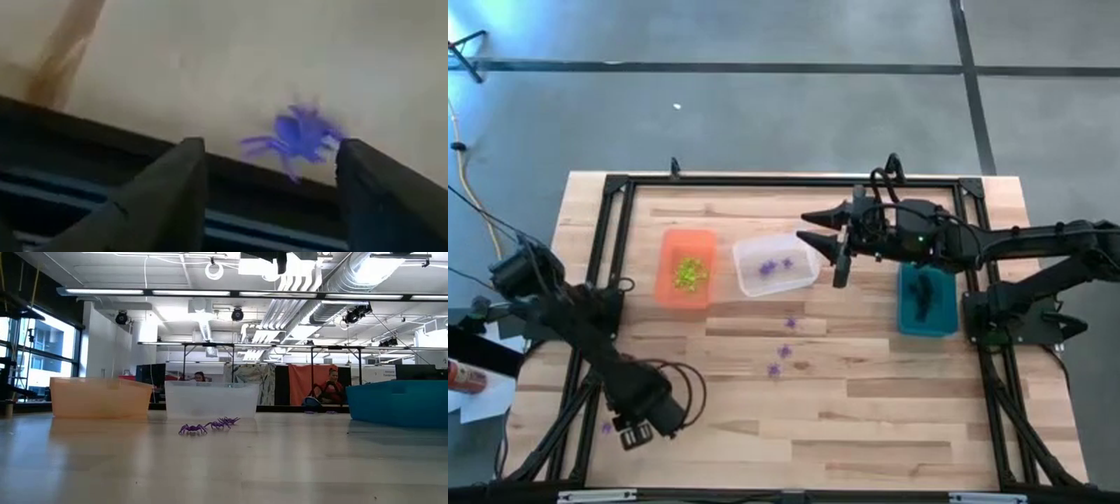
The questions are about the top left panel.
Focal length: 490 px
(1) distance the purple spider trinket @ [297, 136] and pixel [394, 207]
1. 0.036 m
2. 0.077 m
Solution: 2.
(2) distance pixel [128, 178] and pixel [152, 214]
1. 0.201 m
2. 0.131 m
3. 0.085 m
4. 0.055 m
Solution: 3.
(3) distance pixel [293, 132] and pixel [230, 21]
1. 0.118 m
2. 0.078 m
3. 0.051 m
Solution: 3.
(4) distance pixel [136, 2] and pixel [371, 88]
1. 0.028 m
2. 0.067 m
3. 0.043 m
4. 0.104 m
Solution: 2.
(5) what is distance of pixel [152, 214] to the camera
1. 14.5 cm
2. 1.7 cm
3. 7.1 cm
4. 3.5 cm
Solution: 3.
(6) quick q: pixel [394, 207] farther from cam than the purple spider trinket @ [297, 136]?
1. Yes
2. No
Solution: 2.
